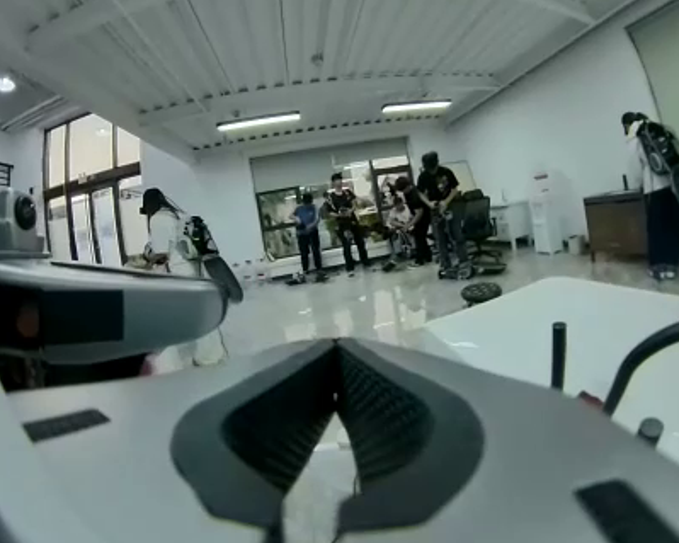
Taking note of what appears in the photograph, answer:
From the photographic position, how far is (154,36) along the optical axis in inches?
52.51

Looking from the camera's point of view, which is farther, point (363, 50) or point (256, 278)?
point (256, 278)

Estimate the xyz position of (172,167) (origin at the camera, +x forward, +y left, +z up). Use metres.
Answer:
(4.281, 3.341, 1.908)

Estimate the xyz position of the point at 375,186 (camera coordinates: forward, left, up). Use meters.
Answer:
(4.748, -0.701, 1.624)

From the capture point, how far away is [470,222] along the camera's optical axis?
3.63 meters

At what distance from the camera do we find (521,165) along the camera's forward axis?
11.398 feet

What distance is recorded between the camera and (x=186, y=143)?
3.87 metres

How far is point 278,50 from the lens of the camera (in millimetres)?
1992

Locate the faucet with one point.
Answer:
[667,334]

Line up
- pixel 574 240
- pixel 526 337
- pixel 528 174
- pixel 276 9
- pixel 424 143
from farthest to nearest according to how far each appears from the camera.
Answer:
pixel 424 143
pixel 528 174
pixel 574 240
pixel 276 9
pixel 526 337

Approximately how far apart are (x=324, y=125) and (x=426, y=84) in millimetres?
2063

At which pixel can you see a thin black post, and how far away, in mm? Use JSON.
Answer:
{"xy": [557, 356], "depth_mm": 409}

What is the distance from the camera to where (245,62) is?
2090 mm

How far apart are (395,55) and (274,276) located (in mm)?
4166

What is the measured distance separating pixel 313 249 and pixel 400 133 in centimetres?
288.4

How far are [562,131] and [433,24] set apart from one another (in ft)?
7.83

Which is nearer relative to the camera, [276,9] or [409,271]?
[276,9]

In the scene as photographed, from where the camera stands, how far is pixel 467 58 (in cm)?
251.7

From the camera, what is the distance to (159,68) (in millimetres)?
1779
